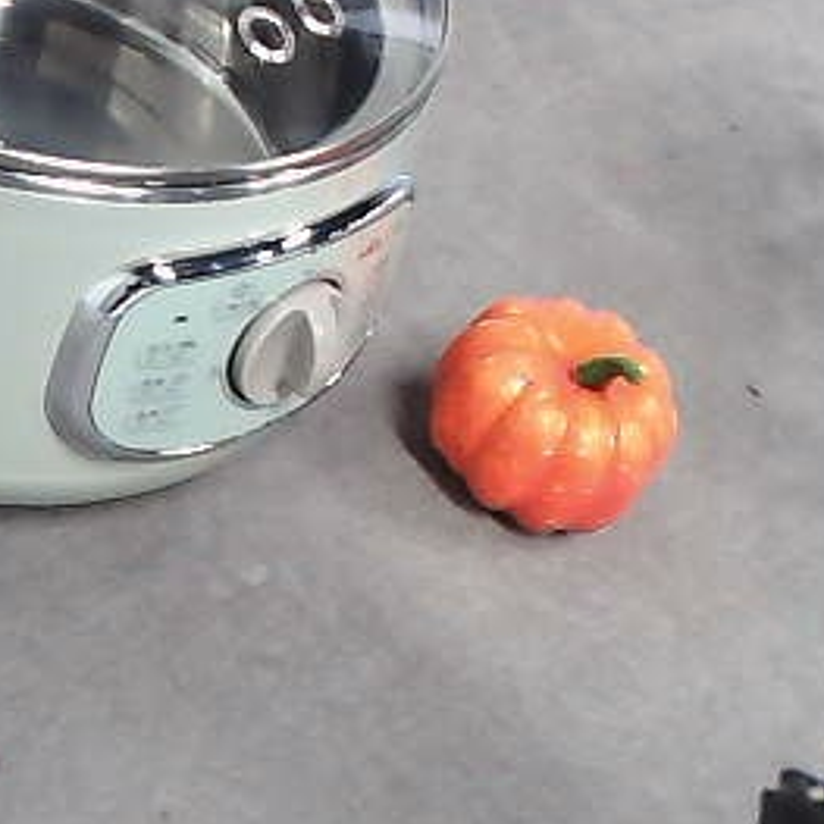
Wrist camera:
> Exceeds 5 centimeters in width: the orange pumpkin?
yes
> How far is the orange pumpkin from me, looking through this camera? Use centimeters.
46.1 centimeters.
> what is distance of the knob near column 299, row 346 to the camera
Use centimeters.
38.8 centimeters, roughly.
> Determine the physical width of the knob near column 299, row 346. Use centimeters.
Approximately 3.9 centimeters.
